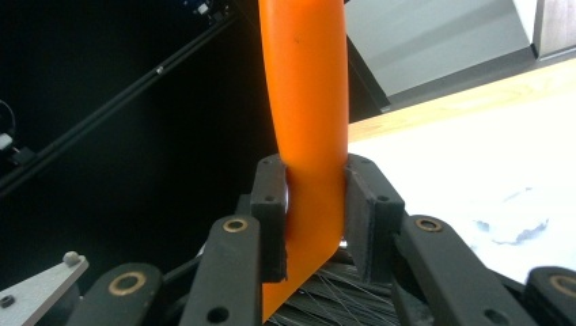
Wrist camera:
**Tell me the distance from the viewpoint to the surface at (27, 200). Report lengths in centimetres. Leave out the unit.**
74.0

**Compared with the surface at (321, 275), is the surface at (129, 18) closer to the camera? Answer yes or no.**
no

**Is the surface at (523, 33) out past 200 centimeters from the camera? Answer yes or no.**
no

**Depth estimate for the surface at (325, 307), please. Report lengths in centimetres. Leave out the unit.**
28.9

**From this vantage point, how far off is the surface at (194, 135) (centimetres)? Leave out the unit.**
94.9

